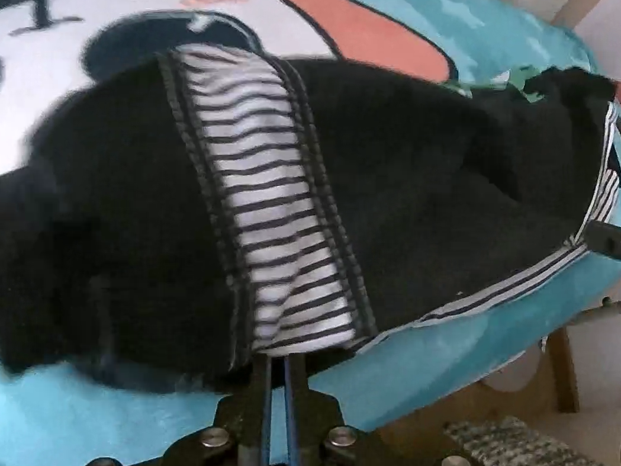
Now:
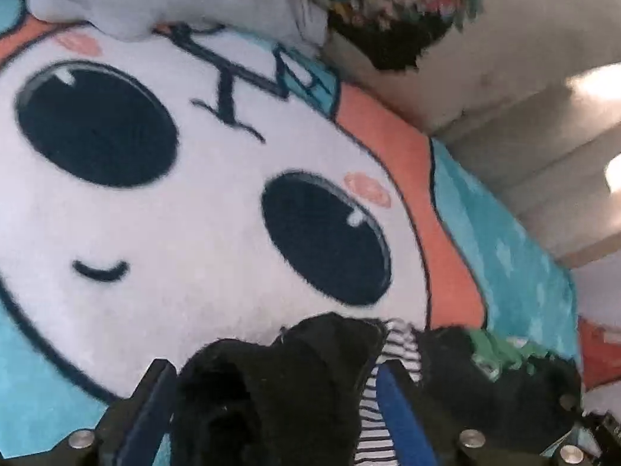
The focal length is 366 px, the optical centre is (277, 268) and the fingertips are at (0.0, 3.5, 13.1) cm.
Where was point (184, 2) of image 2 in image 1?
out of view
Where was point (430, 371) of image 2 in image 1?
[307, 90]
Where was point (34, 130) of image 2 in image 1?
out of view
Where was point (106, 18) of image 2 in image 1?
out of view
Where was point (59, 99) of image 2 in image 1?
out of view
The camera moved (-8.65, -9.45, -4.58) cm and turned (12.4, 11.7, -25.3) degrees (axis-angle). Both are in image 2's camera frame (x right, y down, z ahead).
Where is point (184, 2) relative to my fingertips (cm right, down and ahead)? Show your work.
Match in image 1: out of view, so can't triangulate
Estimated depth ~ 21.4 cm
Right of the camera ~ -6.9 cm
Down from the camera ~ -19.8 cm
From the fingertips = (right, down, depth) - fingertips = (-6.9, -19.8, 21.4) - (0.0, 3.5, 13.1) = (-6.9, -23.3, 8.3) cm
Would the fingertips close on that exact spot? no
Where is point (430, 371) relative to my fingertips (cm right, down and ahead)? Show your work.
Match in image 1: (307, 90)
Lens distortion: too large to triangulate
Estimated depth ~ 19.6 cm
Right of the camera ~ 9.0 cm
Down from the camera ~ 6.1 cm
From the fingertips = (right, down, depth) - fingertips = (9.0, 6.1, 19.6) - (0.0, 3.5, 13.1) = (9.0, 2.6, 6.5) cm
Would the fingertips close on that exact spot? no
